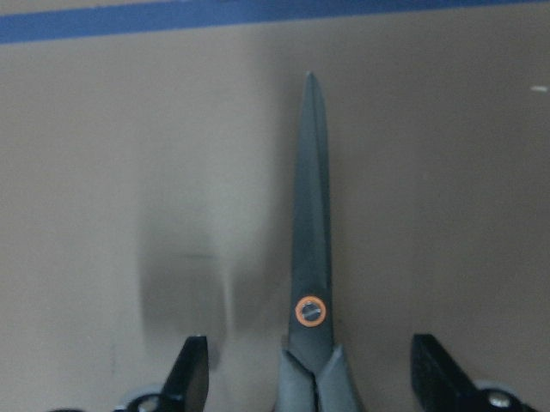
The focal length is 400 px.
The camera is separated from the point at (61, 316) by 6.1 inches.
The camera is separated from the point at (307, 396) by 5.8 inches.
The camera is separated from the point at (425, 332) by 5.8 inches.
